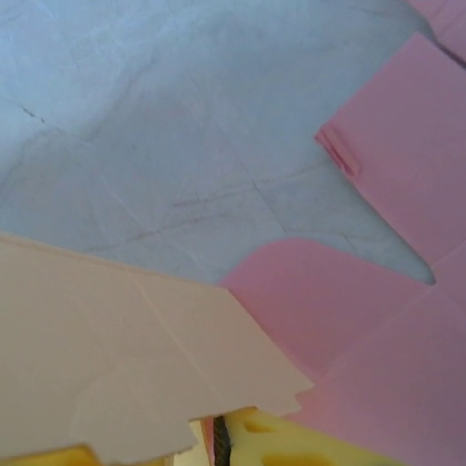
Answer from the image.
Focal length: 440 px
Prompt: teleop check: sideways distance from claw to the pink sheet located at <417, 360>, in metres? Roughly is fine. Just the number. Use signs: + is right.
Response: 0.05

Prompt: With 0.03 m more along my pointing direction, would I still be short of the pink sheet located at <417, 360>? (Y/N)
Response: N

